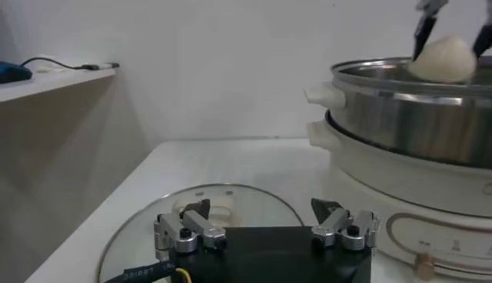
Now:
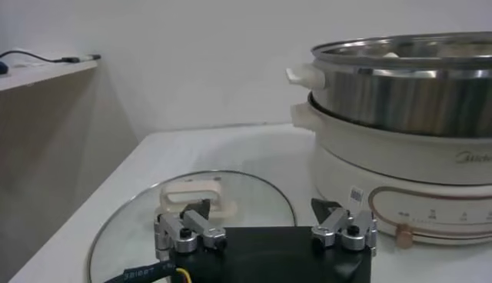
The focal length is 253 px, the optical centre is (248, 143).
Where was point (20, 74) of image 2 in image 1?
[41, 81]
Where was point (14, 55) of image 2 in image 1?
[38, 62]
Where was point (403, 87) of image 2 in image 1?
[426, 113]
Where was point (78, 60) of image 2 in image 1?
[98, 67]
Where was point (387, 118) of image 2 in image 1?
[409, 143]
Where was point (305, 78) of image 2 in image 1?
[324, 97]
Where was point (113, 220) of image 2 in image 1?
[123, 230]
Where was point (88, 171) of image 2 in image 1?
[100, 176]
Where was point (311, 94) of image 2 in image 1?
[329, 112]
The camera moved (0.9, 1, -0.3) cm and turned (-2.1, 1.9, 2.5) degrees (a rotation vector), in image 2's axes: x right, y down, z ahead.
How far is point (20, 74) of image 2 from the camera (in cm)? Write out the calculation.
Same point in image 1: (41, 81)
Lens distortion: small
Corrected for the turn = (41, 81) rotated by (2.1, -1.9, -2.5) degrees = (22, 79)
Disparity in y = 79 - 74 = 5 px, too small to triangulate
Estimated depth ≈ 47.0 cm
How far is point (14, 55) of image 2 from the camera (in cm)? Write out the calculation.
Same point in image 1: (38, 62)
Lens distortion: small
Corrected for the turn = (38, 62) rotated by (2.1, -1.9, -2.5) degrees = (17, 59)
Disparity in y = 59 - 55 = 4 px, too small to triangulate
Estimated depth ≈ 60.9 cm
